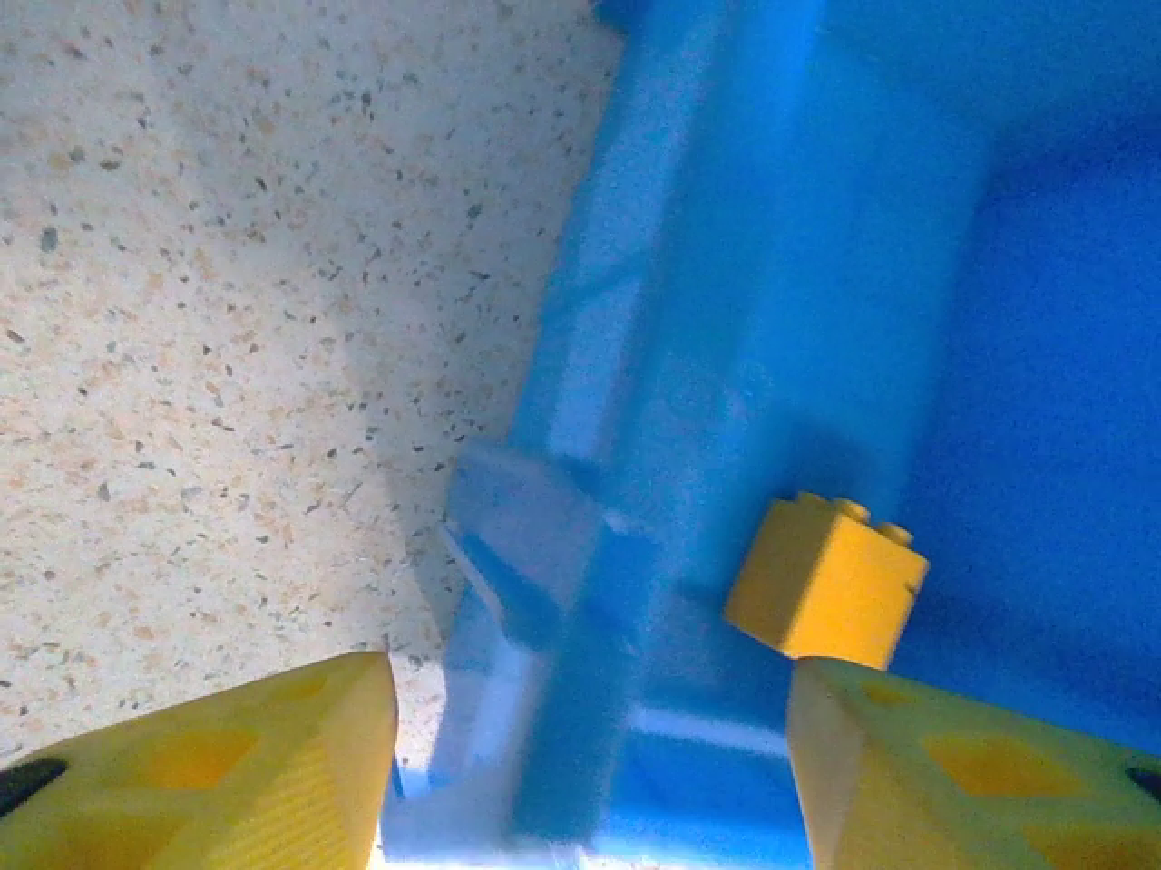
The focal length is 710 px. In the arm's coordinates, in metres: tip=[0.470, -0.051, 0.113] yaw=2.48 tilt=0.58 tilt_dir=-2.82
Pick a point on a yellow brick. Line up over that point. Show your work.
Yellow brick: at (828, 584)
Spot straight below the gripper: (464, 565)
Offset right in the picture ~ 0.086 m
Offset up in the picture ~ -0.004 m
Picture right, in the arm's axes = (cos(yaw), sin(yaw)) = (cos(2.48), sin(2.48)) = (-0.789, 0.614)
Picture up, in the arm's axes = (-sin(yaw), cos(yaw)) = (-0.614, -0.789)
Move = offset right * picture right + offset up * picture up = 0.086 * (-0.789, 0.614) + (-0.004) * (-0.614, -0.789) = (-0.065, 0.056) m
New position = tip + move = (0.470, -0.051) + (-0.065, 0.056) = (0.405, 0.005) m
Distance to move = sqrt((-0.065)**2 + 0.056**2) = 0.086 m
Lined up to begin with (within 0.02 m)? 0.086 >= 0.02, so no
